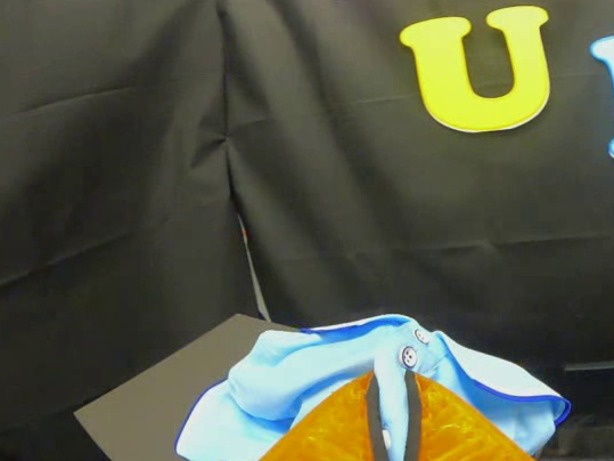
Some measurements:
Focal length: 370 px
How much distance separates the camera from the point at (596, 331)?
The point at (596, 331) sits about 0.626 m away.
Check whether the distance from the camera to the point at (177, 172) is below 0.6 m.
No
